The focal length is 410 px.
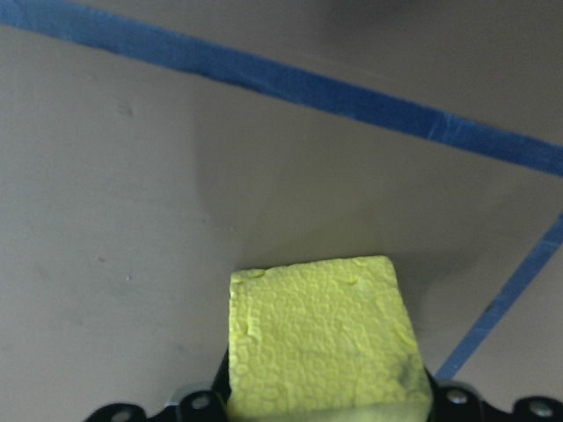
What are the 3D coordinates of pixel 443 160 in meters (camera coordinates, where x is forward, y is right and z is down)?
(0.133, 0.051, -0.016)

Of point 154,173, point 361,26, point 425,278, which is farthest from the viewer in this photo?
point 425,278

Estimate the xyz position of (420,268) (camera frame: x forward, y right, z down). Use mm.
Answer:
(159, 52, 23)

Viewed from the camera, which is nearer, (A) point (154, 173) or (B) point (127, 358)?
(A) point (154, 173)

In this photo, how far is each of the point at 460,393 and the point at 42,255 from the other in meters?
0.145

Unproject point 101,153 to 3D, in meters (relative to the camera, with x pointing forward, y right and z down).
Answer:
(0.127, -0.058, -0.017)

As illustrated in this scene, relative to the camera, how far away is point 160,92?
0.117 m

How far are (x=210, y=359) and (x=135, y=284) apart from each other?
0.172ft

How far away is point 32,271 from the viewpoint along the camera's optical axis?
5.95 inches

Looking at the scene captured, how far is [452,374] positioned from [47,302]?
18.4 cm

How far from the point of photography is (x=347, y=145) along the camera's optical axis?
0.422ft

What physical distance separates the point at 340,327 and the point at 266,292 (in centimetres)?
2.9

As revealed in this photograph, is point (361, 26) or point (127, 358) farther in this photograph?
point (127, 358)

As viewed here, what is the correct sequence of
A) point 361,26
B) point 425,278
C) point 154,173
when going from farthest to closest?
point 425,278
point 154,173
point 361,26

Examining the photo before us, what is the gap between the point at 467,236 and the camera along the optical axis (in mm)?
151

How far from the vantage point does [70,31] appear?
0.107 meters

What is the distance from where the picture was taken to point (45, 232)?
142 millimetres

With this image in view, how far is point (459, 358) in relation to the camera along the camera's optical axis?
0.191 m

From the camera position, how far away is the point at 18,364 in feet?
0.590

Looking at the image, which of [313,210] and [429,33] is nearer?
[429,33]

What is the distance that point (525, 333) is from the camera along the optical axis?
18.3 centimetres

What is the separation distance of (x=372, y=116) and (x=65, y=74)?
0.089 metres
